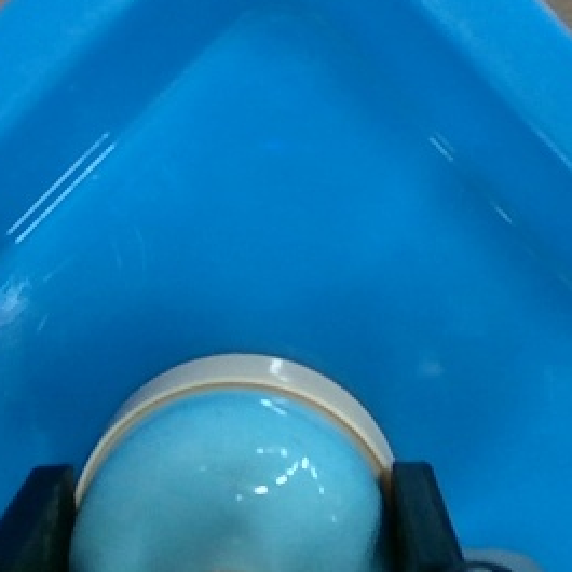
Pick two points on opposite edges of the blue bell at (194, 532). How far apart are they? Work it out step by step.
Actual size: about 5.3 cm
Opposite edges: (74, 532), (385, 532)
Apparent size = 385 - 74 = 311 px
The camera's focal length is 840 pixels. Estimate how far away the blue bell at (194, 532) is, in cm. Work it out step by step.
Depth = focal length * actual size / apparent size = 840 * 5.3 / 311 = 14.3 cm
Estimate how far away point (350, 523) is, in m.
0.139
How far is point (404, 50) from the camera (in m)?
0.145
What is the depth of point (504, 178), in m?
0.151
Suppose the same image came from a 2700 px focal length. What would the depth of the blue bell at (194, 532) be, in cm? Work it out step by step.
Depth = focal length * actual size / apparent size = 2700 * 5.3 / 311 = 46.0 cm
